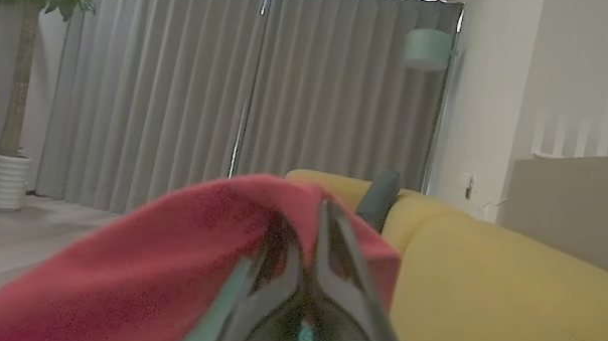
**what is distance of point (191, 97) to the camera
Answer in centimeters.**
392.1 cm

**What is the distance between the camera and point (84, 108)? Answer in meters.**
4.007 m

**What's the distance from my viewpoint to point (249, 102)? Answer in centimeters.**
388.8 cm

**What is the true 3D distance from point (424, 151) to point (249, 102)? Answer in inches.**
55.2 in

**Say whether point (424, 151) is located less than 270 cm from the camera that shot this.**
no

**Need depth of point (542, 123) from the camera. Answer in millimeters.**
1695 mm

